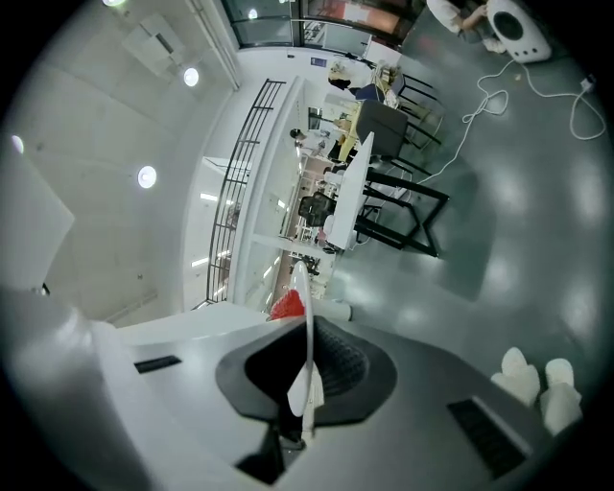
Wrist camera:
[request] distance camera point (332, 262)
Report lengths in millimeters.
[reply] 4478 millimeters
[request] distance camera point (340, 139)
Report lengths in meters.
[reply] 2.361 meters
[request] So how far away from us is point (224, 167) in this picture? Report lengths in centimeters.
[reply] 519.2 centimeters
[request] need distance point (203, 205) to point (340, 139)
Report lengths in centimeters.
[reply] 626.8 centimeters
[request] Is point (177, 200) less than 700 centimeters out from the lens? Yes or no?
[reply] Yes
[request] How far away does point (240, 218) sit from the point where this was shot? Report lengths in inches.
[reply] 153.3 inches
